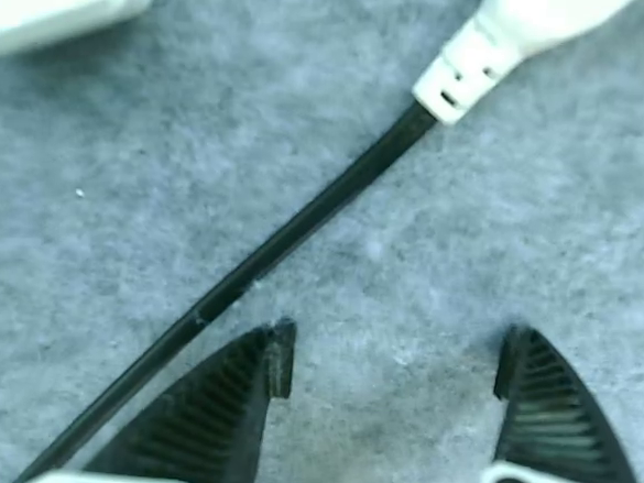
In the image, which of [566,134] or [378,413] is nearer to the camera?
[566,134]

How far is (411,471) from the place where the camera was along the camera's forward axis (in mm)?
150

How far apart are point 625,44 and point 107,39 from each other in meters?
0.104

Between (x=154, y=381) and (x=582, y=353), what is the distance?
0.115 meters

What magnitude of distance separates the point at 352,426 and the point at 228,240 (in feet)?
0.218

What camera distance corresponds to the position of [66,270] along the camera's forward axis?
0.409ft

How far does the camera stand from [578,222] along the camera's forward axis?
114mm

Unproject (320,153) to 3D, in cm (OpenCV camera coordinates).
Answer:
(0.0, -1.9, 10.9)

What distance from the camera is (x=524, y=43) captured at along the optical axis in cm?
8.9

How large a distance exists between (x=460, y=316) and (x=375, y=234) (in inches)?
1.25

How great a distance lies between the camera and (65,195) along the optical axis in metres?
0.116

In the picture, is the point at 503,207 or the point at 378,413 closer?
the point at 503,207

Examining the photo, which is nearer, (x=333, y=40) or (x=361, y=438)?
(x=333, y=40)

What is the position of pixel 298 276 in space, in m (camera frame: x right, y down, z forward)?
(-0.006, 0.009, 0.123)

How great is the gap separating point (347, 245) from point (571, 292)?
0.187 ft

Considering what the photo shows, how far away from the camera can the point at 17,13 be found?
8.5 cm

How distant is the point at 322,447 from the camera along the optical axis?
0.484ft

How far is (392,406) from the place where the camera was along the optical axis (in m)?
0.140

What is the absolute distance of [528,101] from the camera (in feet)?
0.339

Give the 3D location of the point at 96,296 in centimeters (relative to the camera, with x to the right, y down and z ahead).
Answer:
(-5.7, 1.4, 12.8)

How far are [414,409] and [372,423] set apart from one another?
0.042 feet
